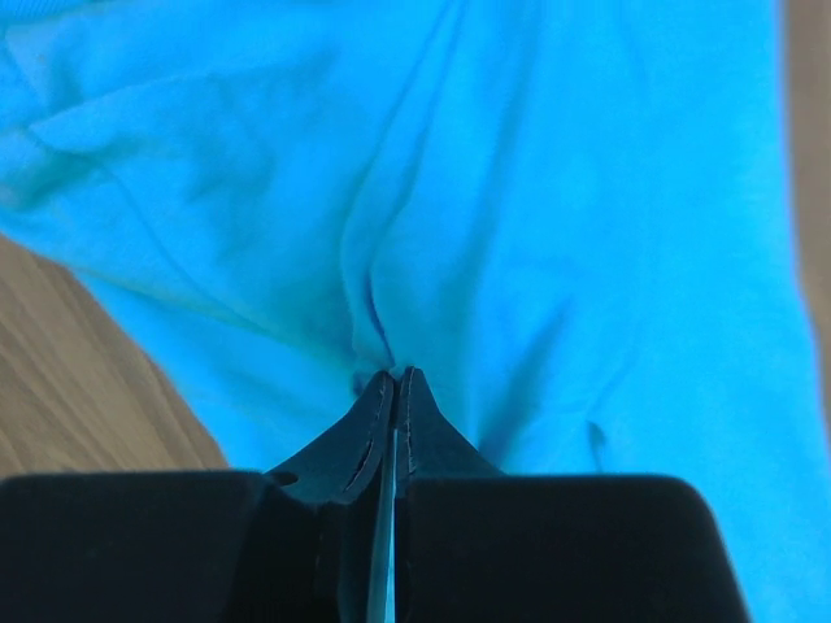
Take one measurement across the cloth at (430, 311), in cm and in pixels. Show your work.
True size ≈ 23.9 cm
Edge pixels: (109, 311), (805, 311)
Apparent size = 805 - 109 = 696 px
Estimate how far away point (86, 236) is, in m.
0.131
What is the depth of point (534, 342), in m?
0.173
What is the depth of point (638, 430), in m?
0.196
